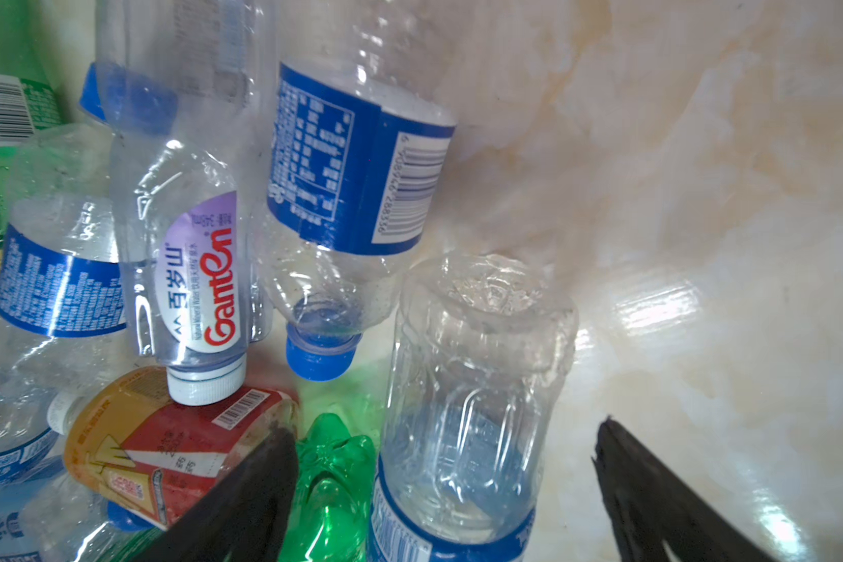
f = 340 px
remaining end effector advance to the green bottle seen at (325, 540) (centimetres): 1.2
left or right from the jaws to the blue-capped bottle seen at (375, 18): left
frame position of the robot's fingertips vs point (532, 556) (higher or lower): higher
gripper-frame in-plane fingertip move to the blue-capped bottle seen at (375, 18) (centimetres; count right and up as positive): -2.6, 10.2
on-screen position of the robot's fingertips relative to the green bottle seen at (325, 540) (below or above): above
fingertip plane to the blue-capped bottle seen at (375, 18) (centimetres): 10.3
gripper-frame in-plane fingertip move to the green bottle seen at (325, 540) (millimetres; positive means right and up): -47, -73
